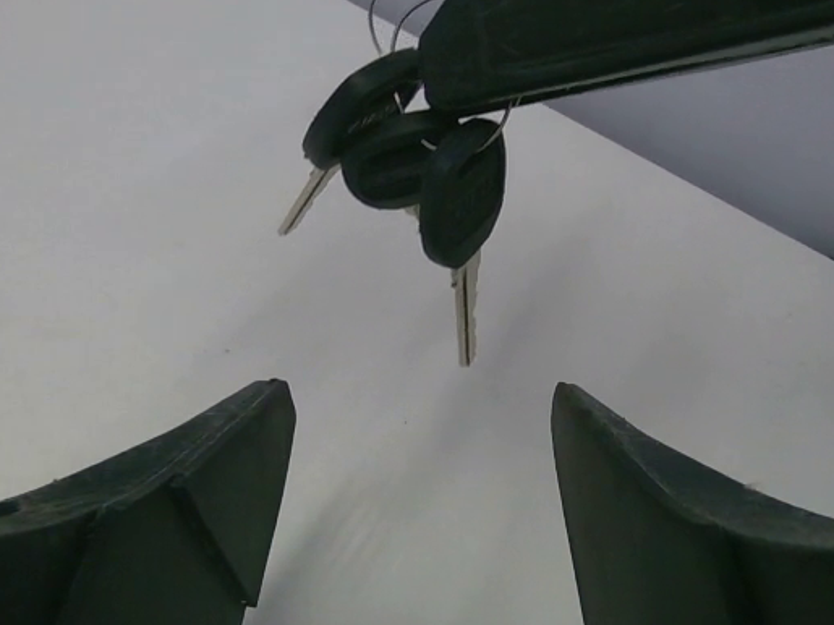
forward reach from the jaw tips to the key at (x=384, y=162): 2.0 centimetres
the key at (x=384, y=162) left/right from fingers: 0.6 centimetres left
